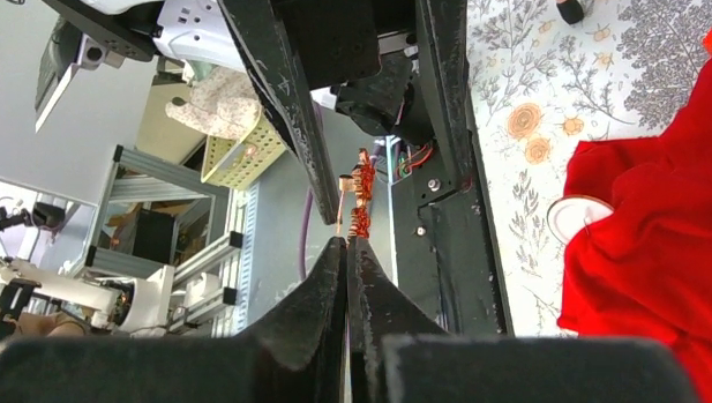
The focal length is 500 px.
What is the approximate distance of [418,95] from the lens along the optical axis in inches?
21.36

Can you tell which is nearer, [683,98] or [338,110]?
[683,98]

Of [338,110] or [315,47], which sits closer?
[315,47]

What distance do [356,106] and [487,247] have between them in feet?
0.635

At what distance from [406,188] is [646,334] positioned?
32.1cm

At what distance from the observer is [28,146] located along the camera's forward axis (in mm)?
2031

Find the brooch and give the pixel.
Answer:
(361, 200)

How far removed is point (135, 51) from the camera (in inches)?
19.60

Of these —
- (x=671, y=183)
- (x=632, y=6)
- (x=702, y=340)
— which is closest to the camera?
(x=671, y=183)

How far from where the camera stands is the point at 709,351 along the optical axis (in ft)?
1.046

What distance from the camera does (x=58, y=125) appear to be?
6.980 feet

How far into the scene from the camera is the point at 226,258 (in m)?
0.932

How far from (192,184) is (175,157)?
0.584ft

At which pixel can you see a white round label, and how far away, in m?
(579,211), 0.293 m

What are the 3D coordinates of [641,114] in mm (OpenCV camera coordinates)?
(237, -72, 412)

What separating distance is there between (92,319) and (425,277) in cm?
81.2

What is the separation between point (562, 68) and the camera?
48.7 centimetres

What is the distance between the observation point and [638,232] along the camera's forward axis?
11.13 inches

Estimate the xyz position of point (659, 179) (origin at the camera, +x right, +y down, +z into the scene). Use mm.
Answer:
(177, -13, 290)
